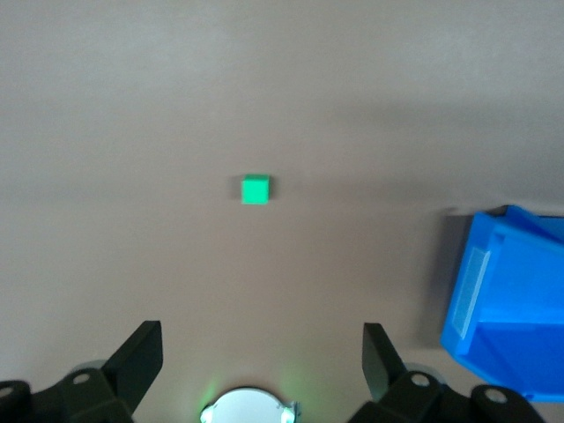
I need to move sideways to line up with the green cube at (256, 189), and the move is 30 millimetres to the left.
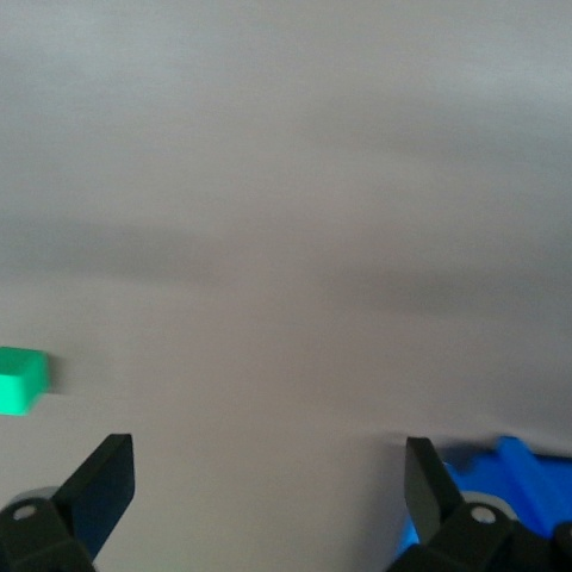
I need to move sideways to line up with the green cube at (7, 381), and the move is 195 millimetres to the left.
